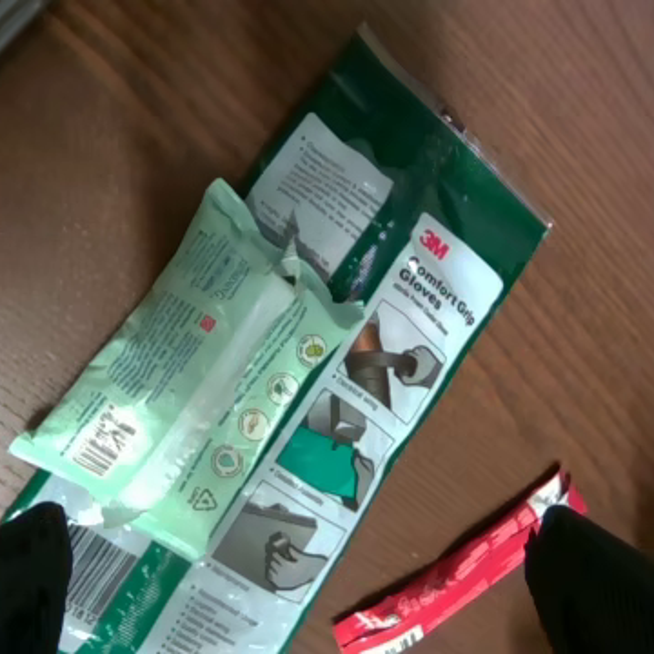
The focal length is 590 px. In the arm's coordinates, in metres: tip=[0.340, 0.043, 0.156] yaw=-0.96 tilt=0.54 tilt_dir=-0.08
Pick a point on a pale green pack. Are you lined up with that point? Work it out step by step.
Pale green pack: pixel (157, 427)
Where the gripper would land: (166, 403)
Offset right in the image ≈ -0.003 m
Offset up in the image ≈ -0.009 m
Image right, in the arm's axes = (cos(yaw), sin(yaw)) = (cos(-0.96), sin(-0.96)) = (0.574, -0.819)
Image up, in the arm's axes = (-sin(yaw), cos(yaw)) = (0.819, 0.574)
Move = offset right × image right + offset up × image up = -0.003 × (0.574, -0.819) + (-0.009) × (0.819, 0.574) = (-0.009, -0.003) m
Target = tip + move = (0.340, 0.043) + (-0.009, -0.003) = (0.331, 0.040) m
Distance to move = √((-0.009)² + (-0.003)²) = 0.009 m
Lined up (within 0.02 m)? 0.009 < 0.02, so yes
